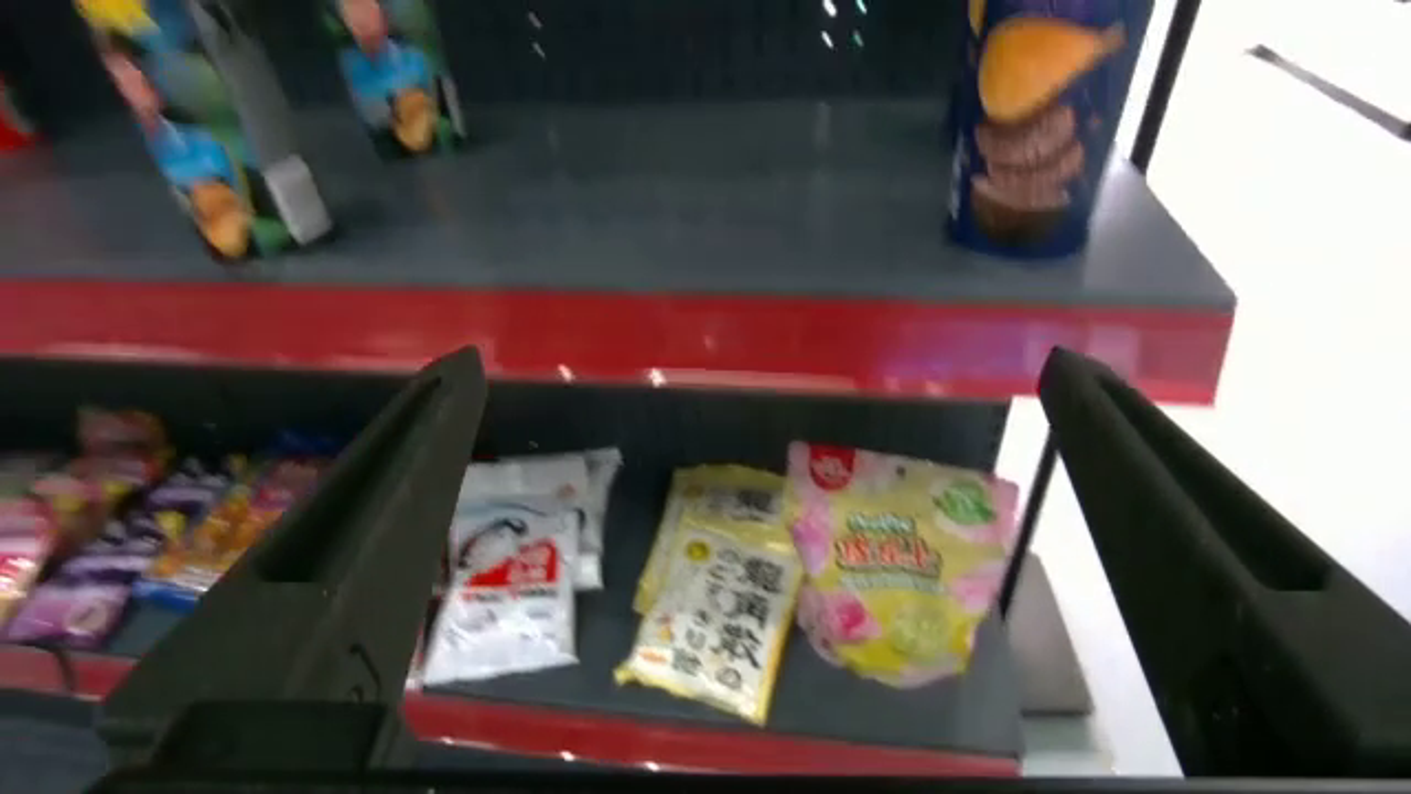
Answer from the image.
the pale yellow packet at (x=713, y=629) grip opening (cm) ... 12
